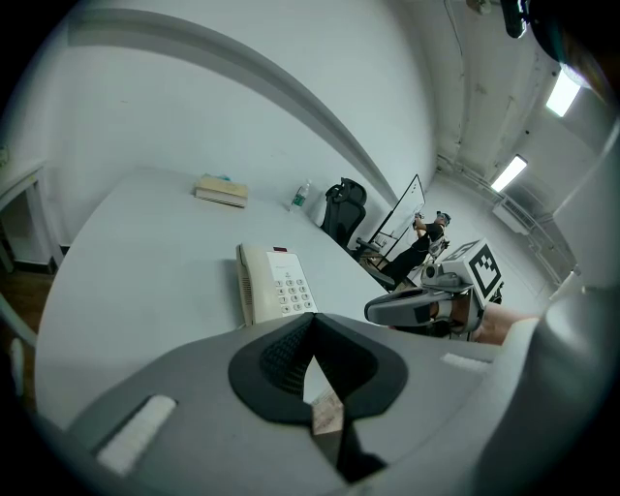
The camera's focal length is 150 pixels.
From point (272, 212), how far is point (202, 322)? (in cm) Close to 63.5 cm.
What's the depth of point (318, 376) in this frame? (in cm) Roughly 22.0 cm from the viewpoint.
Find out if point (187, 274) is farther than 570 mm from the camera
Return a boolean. false
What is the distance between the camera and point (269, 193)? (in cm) Point (269, 193) sits about 114.2 cm away.
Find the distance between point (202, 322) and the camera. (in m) Roughly 0.201 m from the viewpoint.
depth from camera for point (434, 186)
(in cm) Point (434, 186) sits about 313.8 cm away.
